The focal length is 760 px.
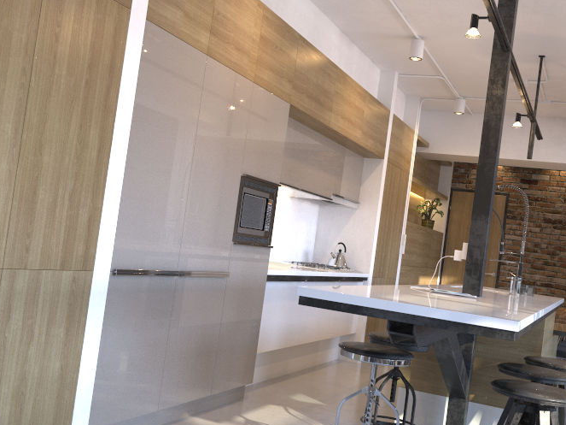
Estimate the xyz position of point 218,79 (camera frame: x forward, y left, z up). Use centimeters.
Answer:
(413, 36, 73)

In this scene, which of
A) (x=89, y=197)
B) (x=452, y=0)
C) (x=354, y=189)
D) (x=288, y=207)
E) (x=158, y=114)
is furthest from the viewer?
(x=354, y=189)

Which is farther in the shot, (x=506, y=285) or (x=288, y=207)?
(x=506, y=285)

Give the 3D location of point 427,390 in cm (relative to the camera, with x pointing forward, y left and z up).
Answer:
(458, -86, -107)

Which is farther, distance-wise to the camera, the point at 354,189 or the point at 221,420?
the point at 354,189

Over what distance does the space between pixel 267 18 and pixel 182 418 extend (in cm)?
242

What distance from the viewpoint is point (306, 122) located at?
19.0ft

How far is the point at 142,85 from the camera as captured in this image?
347 cm

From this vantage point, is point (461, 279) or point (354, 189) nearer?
point (354, 189)

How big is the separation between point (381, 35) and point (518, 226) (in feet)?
16.6

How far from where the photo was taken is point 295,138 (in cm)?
579

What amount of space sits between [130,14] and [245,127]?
52.1 inches

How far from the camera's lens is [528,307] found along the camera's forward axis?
3845 mm

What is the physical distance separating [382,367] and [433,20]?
3330mm

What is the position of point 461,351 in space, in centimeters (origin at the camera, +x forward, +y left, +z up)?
(432, -101, -79)

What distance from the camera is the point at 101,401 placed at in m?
3.44

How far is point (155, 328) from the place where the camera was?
3812mm

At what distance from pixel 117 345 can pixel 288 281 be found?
2205mm

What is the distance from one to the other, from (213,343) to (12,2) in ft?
7.86

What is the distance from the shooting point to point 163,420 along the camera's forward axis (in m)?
4.09

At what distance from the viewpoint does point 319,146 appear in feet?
20.6

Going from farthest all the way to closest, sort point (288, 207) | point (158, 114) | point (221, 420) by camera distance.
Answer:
1. point (288, 207)
2. point (221, 420)
3. point (158, 114)

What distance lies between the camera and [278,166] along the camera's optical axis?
16.5 ft
